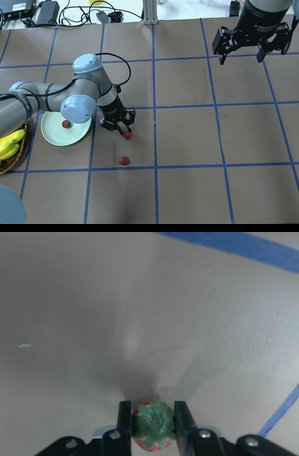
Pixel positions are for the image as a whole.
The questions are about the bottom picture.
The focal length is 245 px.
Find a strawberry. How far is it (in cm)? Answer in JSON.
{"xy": [153, 424], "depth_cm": 14.9}
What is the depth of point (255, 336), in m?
0.147
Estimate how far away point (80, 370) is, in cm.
14.4
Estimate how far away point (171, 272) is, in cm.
11.8
